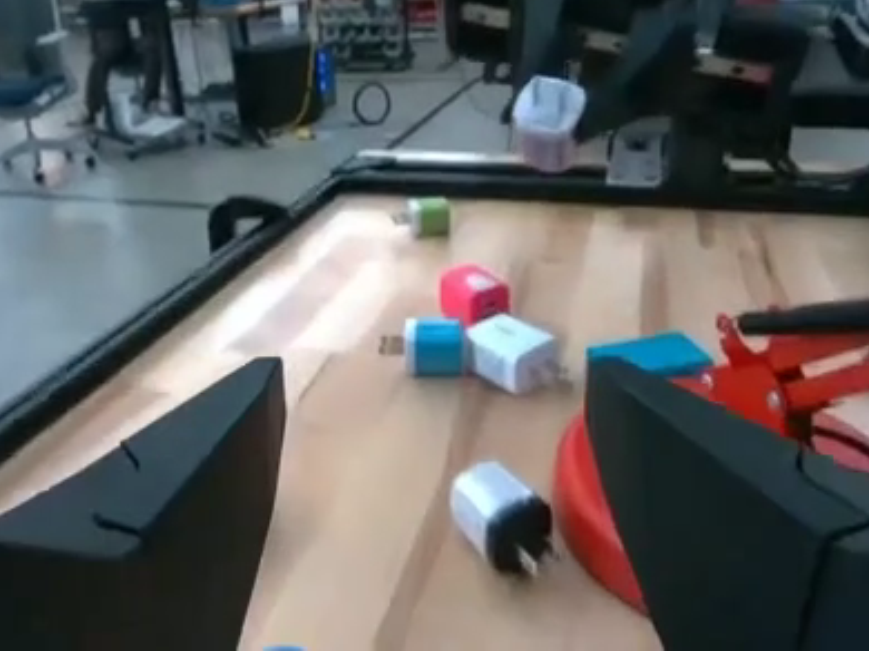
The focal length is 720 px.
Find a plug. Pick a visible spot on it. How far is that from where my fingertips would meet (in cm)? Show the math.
Where the fingertips would meet: at (443, 382), depth ≈ 11.0 cm
Plug: at (500, 513), depth ≈ 28.9 cm
Ahead = object depth − fingertip depth = 28.9 − 11.0 = 17.9 cm
Right of the fingertips ≈ 4.0 cm
Down from the fingertips ≈ 8.5 cm
Distance = √(ahead² + right² + down²) = √(17.9² + 4.0² + 8.5²) = 20.2 cm
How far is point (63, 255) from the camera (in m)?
3.01
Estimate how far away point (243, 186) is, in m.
3.69
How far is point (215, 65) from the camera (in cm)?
502.8
